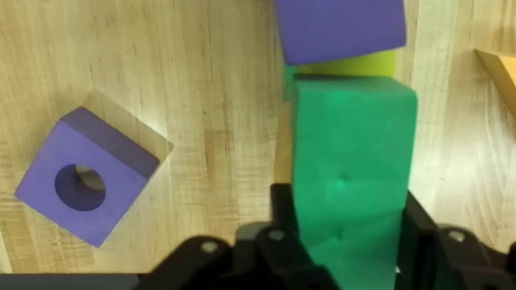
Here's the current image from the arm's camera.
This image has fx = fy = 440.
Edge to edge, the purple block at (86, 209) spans 75 millimeters.
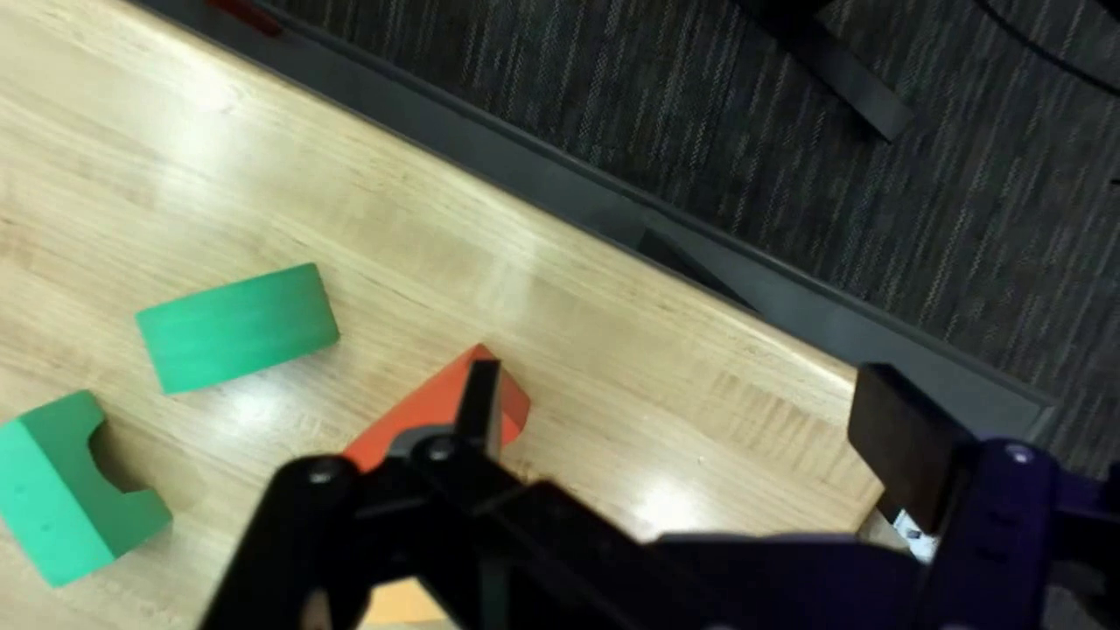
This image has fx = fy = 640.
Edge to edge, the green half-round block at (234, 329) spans 35 millimeters.
